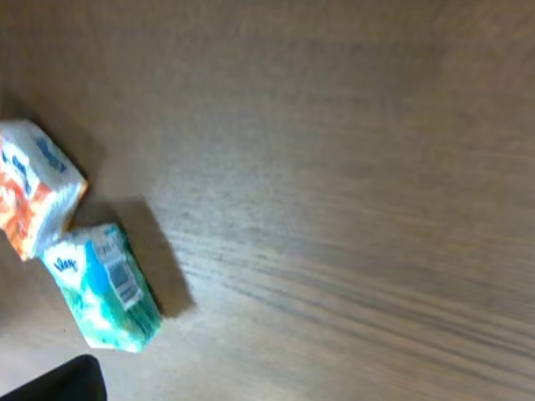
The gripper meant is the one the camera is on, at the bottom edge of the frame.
the orange-and-white packet at (x=33, y=188) left-right relation to gripper	left
end effector lateral offset to the mint-green packet at (x=90, y=263) (cm; use signs: + is right)	-12.9
the mint-green packet at (x=90, y=263) camera distance (cm)	24.4
gripper advance to level with the orange-and-white packet at (x=33, y=188) (cm)	15.5
